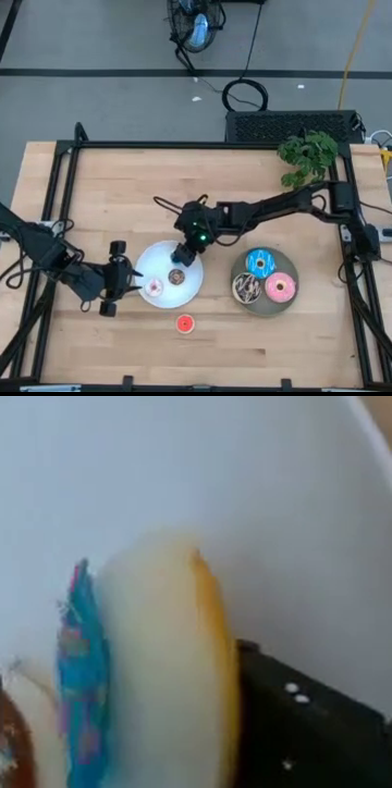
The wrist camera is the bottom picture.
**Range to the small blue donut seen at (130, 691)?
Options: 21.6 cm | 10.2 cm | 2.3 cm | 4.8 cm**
10.2 cm

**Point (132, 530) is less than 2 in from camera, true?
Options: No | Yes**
No

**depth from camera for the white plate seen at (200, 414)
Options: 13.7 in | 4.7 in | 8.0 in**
4.7 in

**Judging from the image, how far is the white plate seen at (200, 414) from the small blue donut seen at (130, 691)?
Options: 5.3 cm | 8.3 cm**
5.3 cm

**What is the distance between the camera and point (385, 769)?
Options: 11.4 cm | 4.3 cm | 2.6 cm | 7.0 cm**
7.0 cm

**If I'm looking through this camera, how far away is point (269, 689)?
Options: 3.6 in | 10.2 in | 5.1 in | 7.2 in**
3.6 in

